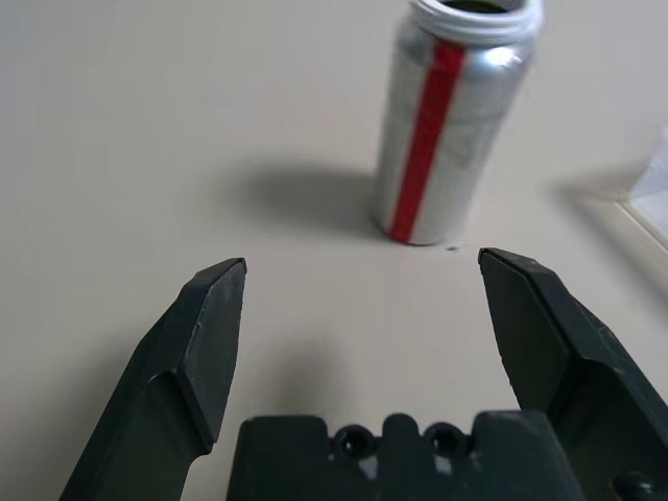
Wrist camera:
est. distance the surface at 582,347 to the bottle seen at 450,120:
10.0 cm
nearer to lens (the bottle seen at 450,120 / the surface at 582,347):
the surface at 582,347
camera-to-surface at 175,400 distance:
7.9 cm
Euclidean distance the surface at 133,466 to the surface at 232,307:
4.9 cm
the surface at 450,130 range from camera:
15.6 cm
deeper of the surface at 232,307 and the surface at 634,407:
the surface at 232,307
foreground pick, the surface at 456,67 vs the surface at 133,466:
the surface at 133,466
